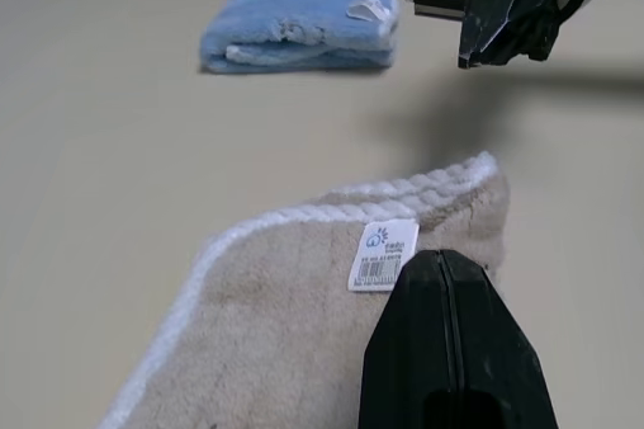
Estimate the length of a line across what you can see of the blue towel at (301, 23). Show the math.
Physical span ≈ 16.1 cm
Endpoints: (208, 27), (397, 19)
Span in the image = √((397 − 208)² + (27 − 19)²) = 189 px
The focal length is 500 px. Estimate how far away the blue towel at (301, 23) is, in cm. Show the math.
Distance from the camera = focal length × physical span ÷ span in the image = 500 × 16.1 ÷ 189 = 42.6 cm
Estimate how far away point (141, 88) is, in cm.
42.4
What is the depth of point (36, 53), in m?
0.487
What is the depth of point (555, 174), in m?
0.315
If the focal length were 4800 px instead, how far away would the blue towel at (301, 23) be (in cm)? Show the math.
Distance from the camera = focal length × physical span ÷ span in the image = 4800 × 16.1 ÷ 189 = 408.9 cm
